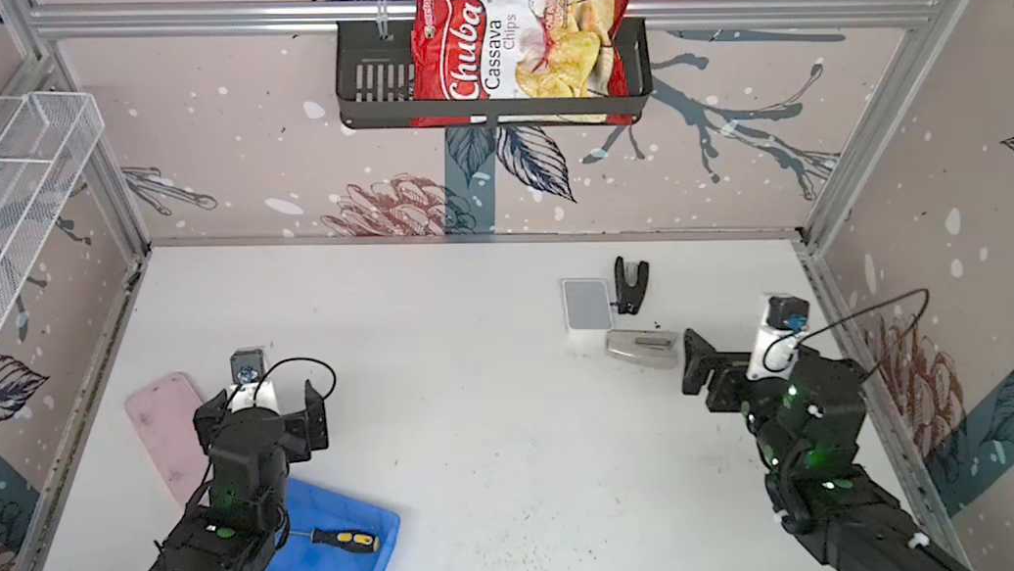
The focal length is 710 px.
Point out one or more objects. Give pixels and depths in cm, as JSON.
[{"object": "black stapler", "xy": [628, 295], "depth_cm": 113.1}, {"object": "red cassava chips bag", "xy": [475, 39], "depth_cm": 89.2}]
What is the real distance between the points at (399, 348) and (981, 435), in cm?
77.4
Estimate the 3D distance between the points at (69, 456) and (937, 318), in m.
1.23
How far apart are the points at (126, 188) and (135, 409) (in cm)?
40.5
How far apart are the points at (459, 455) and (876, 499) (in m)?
0.50
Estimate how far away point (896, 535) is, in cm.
56.7
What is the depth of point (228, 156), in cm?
114.6
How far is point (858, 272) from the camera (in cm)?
117.2
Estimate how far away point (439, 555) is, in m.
0.88
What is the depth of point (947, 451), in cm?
96.5
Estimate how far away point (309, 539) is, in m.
0.88
